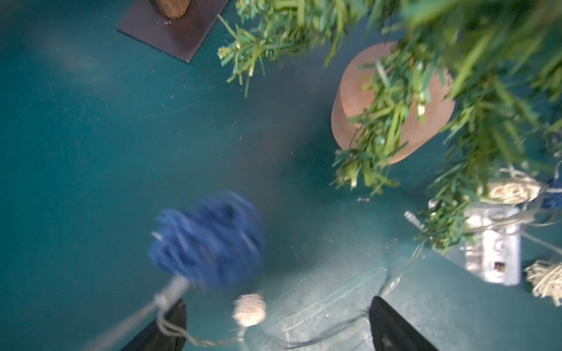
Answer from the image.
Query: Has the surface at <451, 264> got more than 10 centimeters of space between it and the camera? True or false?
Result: True.
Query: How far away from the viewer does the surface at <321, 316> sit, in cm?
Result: About 20.5 centimeters.
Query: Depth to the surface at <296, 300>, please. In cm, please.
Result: About 21.0 centimeters.
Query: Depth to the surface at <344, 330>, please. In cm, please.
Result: About 20.1 centimeters.
